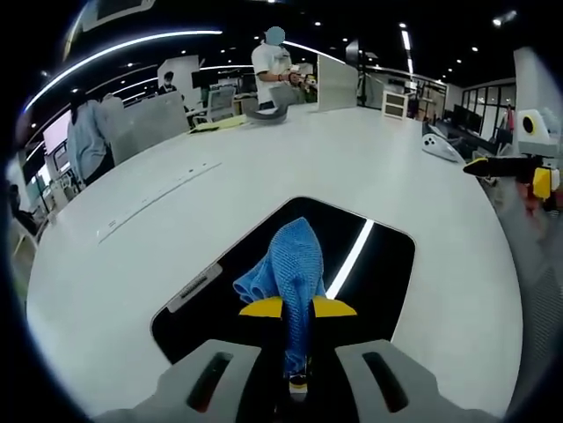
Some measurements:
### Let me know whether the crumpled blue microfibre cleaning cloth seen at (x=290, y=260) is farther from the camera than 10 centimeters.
yes

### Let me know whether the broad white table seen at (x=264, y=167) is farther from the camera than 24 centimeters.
yes

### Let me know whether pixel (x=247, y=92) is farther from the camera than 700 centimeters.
no

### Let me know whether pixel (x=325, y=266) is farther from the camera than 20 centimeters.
no

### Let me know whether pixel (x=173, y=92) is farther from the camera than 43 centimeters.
yes

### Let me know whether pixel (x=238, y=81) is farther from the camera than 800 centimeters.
no

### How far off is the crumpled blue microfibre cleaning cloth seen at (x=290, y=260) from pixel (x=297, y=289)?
around 2.3 centimeters

